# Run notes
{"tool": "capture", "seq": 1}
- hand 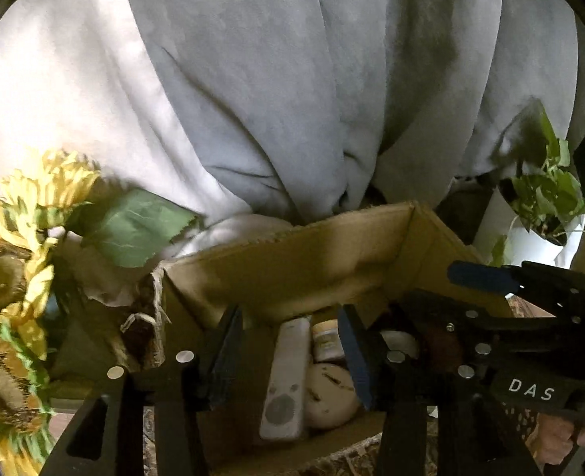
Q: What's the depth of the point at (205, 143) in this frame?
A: 254 millimetres
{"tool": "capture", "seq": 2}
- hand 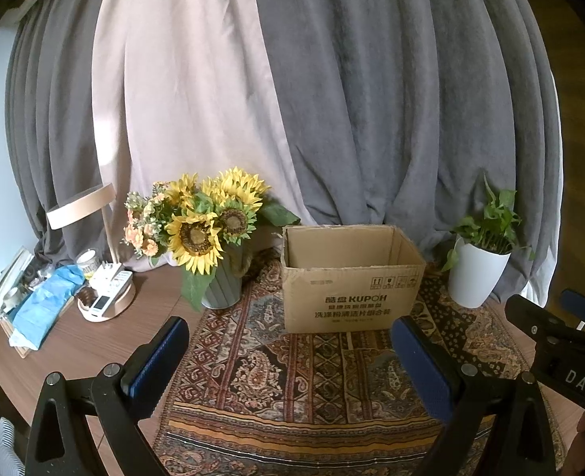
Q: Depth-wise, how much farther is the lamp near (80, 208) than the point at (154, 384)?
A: 271 millimetres
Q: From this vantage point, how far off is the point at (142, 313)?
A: 478 millimetres
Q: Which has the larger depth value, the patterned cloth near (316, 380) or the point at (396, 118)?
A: the point at (396, 118)
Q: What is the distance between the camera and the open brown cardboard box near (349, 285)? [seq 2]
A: 368 millimetres
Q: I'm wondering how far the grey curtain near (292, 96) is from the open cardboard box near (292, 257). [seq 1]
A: 126 millimetres
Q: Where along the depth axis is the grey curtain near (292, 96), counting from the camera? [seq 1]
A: 161 millimetres
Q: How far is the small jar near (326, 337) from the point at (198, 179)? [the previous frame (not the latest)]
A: 227 millimetres
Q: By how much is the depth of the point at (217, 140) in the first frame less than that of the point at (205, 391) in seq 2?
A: 64 millimetres
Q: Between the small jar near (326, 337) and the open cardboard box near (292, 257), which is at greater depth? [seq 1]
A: the small jar
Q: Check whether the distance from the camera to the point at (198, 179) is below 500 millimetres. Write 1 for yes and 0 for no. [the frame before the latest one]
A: 1
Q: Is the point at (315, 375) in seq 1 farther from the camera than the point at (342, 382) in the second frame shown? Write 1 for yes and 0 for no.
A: 0
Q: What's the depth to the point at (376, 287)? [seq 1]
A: 299 millimetres
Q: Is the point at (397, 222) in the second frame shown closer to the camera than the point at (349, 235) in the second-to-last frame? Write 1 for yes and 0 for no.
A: 0
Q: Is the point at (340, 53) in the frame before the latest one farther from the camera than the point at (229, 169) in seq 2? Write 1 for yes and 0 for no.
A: 0
